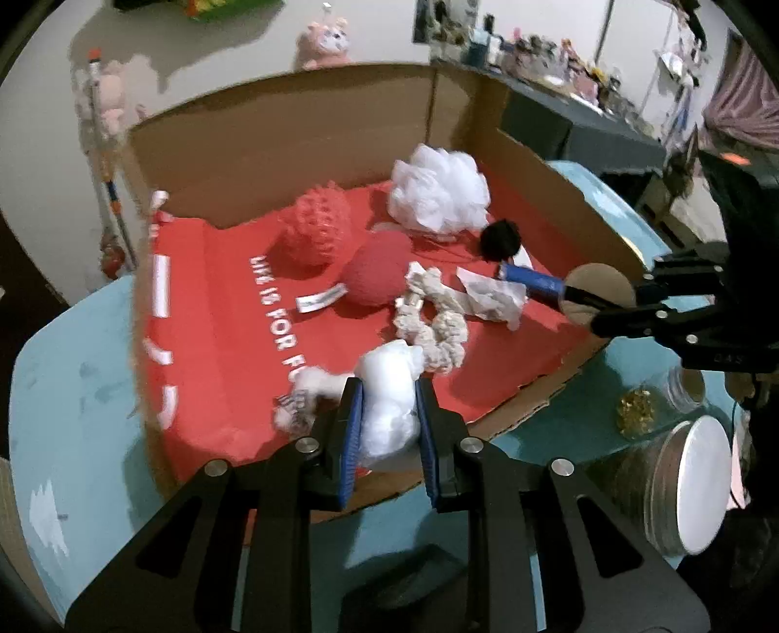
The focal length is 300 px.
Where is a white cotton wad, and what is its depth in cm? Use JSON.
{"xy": [439, 194], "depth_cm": 23.0}
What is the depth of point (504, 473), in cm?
6.4
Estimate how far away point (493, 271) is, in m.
0.25
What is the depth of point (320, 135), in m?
0.23
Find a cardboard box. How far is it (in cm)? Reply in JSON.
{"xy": [233, 155], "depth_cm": 20.7}
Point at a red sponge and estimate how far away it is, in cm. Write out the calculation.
Position in the image: (374, 275)
Edge pixels: (349, 261), (405, 274)
Span in the image = sqrt((405 - 349)^2 + (274 - 261)^2) = 57 px
True span: about 4.0 cm
Distance = focal length * true span / span in the image = 300 * 4.0 / 57 = 21.1 cm
